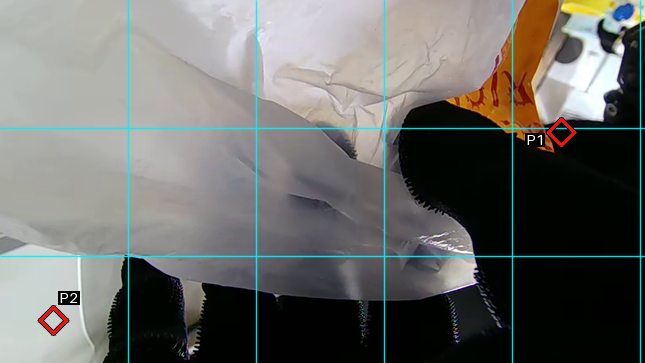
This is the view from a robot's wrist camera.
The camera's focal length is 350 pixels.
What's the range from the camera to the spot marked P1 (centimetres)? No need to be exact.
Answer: 25 cm
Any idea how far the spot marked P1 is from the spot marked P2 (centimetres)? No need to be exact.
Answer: 84 cm
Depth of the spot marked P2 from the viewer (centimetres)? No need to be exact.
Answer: 65 cm
